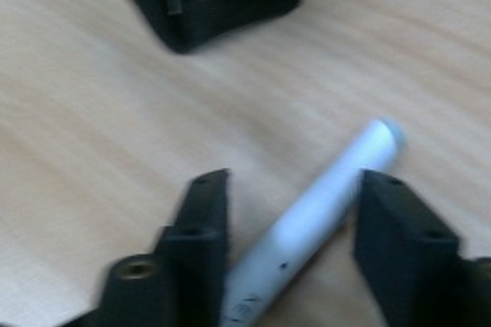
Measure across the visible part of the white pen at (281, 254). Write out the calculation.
True size ≈ 1.3 cm
Endpoints: (262, 238), (299, 270)
Size in the image = √((299 − 262)² + (270 − 238)²) = 49 px
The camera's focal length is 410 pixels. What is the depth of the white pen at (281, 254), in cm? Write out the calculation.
Depth = focal length × true size ÷ size in the image = 410 × 1.3 ÷ 49 = 10.9 cm
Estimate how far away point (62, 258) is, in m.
0.112
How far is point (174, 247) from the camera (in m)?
0.070
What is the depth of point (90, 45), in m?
0.143
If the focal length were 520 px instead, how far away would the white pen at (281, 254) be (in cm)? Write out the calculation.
Depth = focal length × true size ÷ size in the image = 520 × 1.3 ÷ 49 = 13.8 cm
